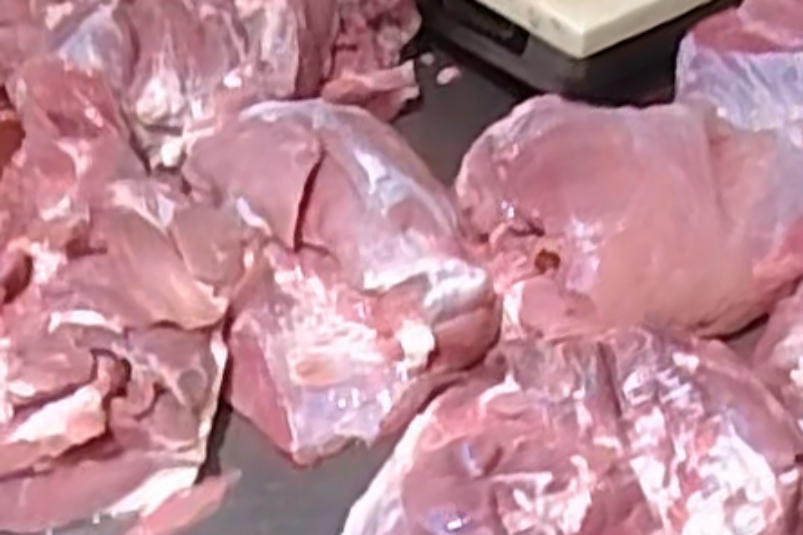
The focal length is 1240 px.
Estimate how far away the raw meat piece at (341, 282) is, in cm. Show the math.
Endpoints: (247, 107), (401, 426)
Actual span ≈ 22.5 cm
Apparent span = sqrt((401 - 247)^2 + (426 - 107)^2) = 354 px
Depth = focal length * actual span / apparent span = 1240 * 22.5 / 354 = 78.8 cm
